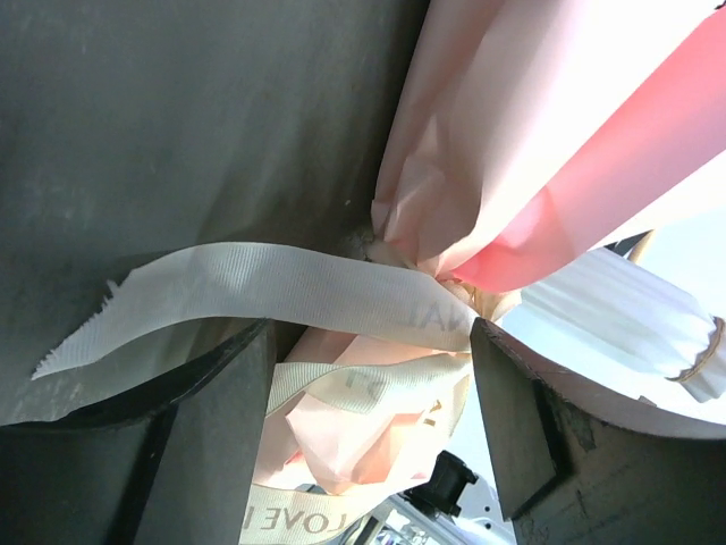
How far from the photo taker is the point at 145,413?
73mm

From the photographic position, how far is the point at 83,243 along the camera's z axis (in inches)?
3.56

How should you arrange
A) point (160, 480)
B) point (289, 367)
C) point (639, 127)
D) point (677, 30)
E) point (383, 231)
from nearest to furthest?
point (160, 480)
point (677, 30)
point (639, 127)
point (289, 367)
point (383, 231)

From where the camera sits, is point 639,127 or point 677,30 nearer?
point 677,30

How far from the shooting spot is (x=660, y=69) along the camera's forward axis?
109 millimetres

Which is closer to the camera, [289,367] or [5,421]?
[5,421]

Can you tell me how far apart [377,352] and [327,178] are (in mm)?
64

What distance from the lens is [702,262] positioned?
2.546ft

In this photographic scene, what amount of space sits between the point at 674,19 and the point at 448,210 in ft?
0.242

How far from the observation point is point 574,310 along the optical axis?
362mm

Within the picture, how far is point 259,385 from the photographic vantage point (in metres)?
0.128

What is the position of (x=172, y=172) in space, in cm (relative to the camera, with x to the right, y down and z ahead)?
(-4.5, -2.3, 10.1)

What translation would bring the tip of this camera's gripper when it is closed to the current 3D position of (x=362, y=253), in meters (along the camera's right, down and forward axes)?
(-0.004, -0.028, 0.050)

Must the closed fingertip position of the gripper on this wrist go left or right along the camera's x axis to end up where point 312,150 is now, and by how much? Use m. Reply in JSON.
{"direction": "left", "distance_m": 0.019}

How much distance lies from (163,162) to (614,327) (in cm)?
35.7

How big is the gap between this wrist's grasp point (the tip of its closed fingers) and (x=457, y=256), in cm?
3.9

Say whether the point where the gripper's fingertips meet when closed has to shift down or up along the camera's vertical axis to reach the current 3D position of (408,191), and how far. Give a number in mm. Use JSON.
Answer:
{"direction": "up", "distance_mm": 49}

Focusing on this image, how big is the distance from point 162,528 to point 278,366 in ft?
0.237

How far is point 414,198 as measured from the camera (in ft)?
0.529

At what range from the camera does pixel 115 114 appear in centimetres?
8.2

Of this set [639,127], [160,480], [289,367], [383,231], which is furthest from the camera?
[383,231]

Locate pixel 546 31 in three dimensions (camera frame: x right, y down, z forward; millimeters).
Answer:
(40, -54, 98)

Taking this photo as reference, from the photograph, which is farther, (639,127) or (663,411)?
(639,127)

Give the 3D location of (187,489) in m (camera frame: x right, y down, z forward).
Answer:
(-0.033, 0.040, 0.080)

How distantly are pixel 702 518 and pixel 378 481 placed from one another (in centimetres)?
12.5

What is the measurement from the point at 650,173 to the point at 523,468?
0.084 m

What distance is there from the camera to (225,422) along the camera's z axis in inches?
3.92
